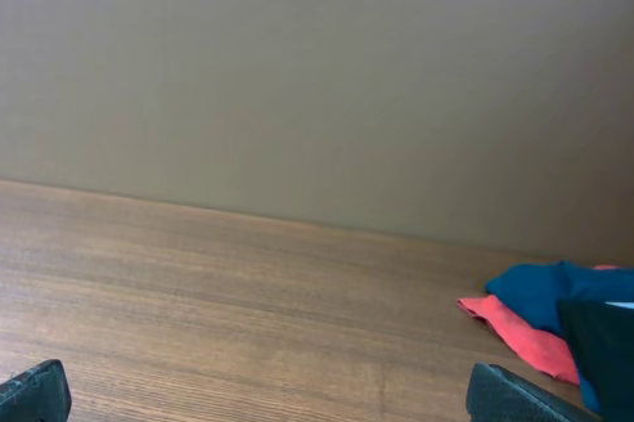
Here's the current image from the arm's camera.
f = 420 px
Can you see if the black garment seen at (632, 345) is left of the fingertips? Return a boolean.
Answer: False
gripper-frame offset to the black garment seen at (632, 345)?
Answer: 11.8 in right / 6.4 in down / 8.3 in forward
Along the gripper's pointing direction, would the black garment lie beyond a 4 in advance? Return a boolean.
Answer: True
